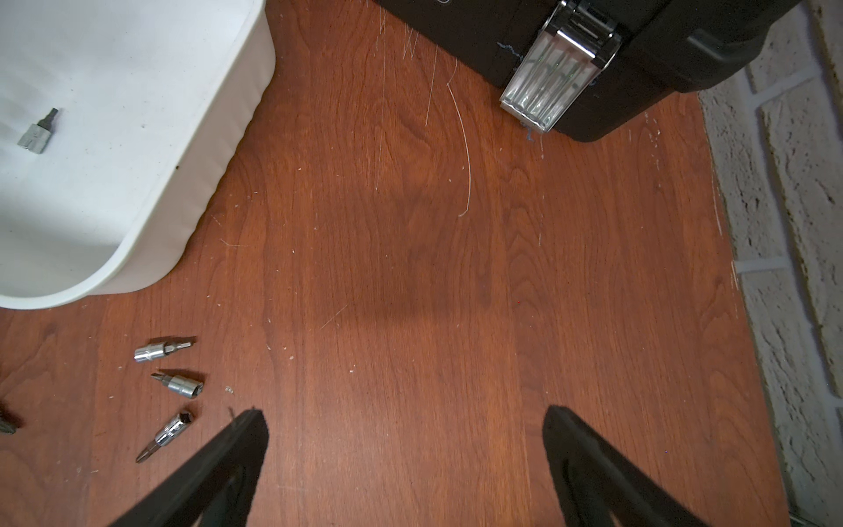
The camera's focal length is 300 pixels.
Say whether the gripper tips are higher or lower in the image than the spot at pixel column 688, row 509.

In the image, the gripper tips appear higher than the spot at pixel column 688, row 509.

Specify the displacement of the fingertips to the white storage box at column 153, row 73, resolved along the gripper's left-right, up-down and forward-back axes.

I'd say 8 inches to the left, 4 inches up and 8 inches forward.

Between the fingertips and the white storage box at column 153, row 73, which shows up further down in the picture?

The fingertips are further down in the picture.

